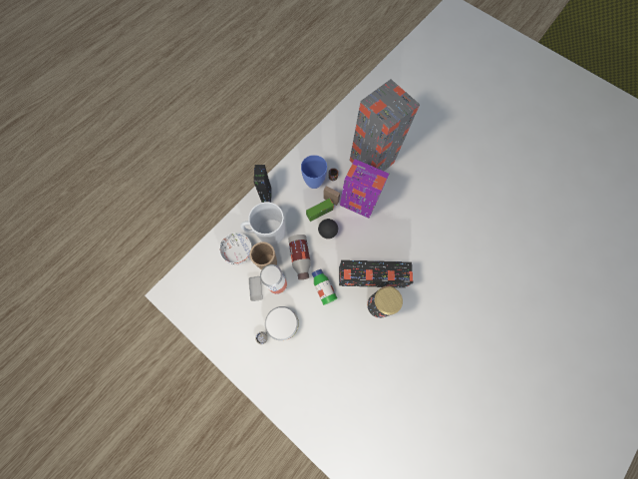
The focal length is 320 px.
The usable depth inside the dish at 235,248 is 30mm.
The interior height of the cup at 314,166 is 88mm.
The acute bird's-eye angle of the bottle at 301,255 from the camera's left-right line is 80°.
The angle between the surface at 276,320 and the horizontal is 0°.
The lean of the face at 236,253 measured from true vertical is 90°.
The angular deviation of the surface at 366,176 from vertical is 90°.
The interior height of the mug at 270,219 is 106mm.
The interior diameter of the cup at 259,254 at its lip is 54mm.
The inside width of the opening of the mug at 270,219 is 83mm.
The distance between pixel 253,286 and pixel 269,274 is 146mm.
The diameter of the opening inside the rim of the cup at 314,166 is 70mm.
